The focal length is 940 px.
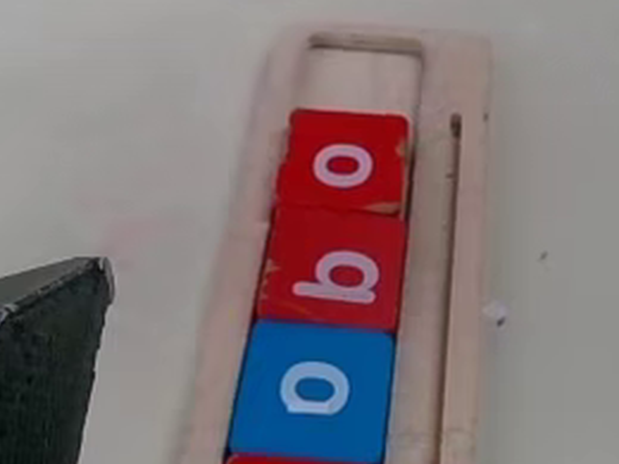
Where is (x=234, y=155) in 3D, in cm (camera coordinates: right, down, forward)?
(-1.8, -1.9, 23.4)

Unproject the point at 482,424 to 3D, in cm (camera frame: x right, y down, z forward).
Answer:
(3.6, 4.0, 19.5)

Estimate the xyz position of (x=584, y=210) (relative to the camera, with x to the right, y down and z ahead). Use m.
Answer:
(0.066, -0.005, 0.225)

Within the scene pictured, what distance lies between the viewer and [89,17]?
0.262 meters

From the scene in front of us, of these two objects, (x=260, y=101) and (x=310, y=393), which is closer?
(x=310, y=393)

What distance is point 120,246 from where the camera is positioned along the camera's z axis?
21.8 cm

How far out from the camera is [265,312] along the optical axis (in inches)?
8.05

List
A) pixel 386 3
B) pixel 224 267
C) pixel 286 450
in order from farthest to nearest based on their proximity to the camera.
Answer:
pixel 386 3 → pixel 224 267 → pixel 286 450

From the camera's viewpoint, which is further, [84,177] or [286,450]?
[84,177]

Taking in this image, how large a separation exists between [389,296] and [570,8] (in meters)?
0.113

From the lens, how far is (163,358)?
20.2 cm

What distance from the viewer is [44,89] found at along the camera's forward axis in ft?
0.808

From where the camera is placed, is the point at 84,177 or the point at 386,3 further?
the point at 386,3

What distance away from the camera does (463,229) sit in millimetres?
219

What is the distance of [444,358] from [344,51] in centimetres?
9.6

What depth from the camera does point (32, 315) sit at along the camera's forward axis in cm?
8.2

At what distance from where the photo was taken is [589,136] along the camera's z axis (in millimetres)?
238

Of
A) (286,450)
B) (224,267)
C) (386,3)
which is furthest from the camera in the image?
(386,3)

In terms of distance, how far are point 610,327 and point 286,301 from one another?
0.236 ft

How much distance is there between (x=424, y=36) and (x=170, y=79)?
0.070 metres

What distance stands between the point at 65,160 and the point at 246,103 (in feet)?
0.156

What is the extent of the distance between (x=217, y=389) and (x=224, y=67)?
0.093 metres

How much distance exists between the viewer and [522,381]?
0.200 metres
